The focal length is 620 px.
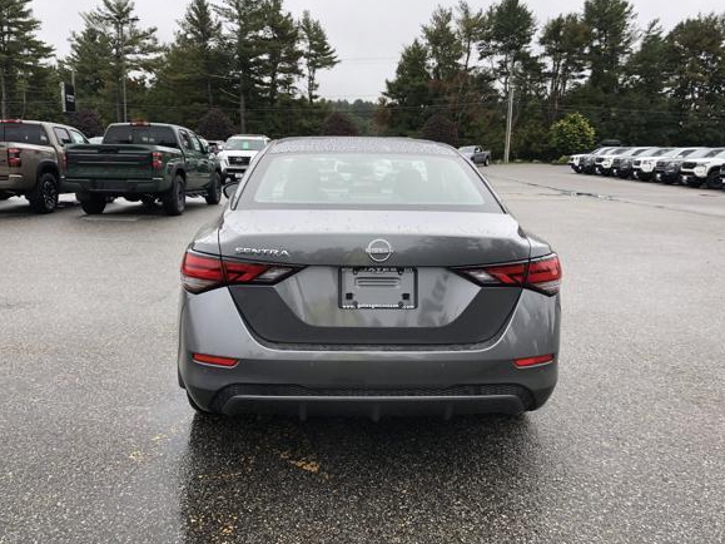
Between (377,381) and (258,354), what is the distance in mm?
504

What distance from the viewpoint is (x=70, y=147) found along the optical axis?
1214 cm

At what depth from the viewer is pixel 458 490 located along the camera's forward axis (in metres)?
2.79

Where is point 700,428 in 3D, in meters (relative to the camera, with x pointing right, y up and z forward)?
(1.89, -0.87, 3.46)

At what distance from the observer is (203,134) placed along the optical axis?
64.2 m

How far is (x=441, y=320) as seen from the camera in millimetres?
2566

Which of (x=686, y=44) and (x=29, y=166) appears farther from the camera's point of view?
(x=686, y=44)

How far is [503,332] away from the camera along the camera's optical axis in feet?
8.62

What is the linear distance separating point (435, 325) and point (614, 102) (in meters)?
84.0

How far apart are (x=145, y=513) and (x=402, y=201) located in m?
1.86

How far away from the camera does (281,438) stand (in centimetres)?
325

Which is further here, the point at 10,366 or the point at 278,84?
the point at 278,84

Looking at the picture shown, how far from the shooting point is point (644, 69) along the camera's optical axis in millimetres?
77175

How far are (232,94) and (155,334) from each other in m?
74.4

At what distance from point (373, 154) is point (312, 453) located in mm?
1753

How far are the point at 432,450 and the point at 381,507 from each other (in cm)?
58

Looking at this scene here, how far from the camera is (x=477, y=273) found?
8.49 ft

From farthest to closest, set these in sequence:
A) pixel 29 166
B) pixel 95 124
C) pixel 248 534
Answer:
pixel 95 124, pixel 29 166, pixel 248 534

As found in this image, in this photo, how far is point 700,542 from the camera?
2433 mm

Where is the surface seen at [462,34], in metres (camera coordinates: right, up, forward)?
(12.77, 30.23, 79.03)

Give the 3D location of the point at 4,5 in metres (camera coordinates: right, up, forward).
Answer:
(-39.30, 29.20, 67.72)

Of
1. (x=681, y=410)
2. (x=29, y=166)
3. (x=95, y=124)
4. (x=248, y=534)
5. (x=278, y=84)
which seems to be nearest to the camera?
(x=248, y=534)
